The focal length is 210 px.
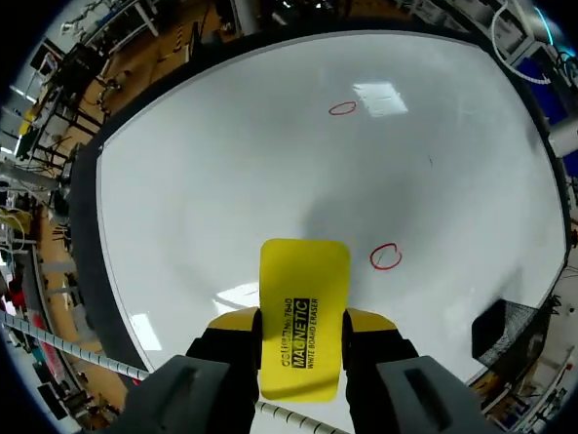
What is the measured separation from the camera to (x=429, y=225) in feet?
0.576

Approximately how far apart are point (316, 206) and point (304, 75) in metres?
0.165

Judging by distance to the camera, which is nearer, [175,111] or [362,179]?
[362,179]

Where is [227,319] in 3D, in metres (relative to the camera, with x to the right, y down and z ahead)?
(-0.030, 0.049, 0.087)

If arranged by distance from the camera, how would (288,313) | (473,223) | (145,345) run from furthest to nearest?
1. (145,345)
2. (473,223)
3. (288,313)

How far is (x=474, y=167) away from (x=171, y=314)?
0.413m

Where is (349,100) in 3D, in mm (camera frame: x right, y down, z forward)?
(66, -132, 199)

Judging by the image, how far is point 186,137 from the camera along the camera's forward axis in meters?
0.214

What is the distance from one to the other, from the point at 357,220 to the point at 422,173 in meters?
0.093

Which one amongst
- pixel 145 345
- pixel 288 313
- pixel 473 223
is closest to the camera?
pixel 288 313

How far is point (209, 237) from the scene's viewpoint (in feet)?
0.646

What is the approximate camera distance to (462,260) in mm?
166

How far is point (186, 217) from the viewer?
0.202 m

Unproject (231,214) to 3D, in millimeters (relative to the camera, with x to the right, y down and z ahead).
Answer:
(-57, -3, 197)

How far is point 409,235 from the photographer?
177mm

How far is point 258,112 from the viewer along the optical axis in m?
0.207

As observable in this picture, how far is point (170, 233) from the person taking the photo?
7.96 inches

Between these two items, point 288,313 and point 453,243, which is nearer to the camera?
point 288,313

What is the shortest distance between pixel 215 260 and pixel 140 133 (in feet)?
0.741

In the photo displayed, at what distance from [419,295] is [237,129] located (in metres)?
0.263

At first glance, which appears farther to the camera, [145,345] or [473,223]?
[145,345]

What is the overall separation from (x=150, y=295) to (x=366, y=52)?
43.1cm

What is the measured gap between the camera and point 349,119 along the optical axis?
0.196 meters
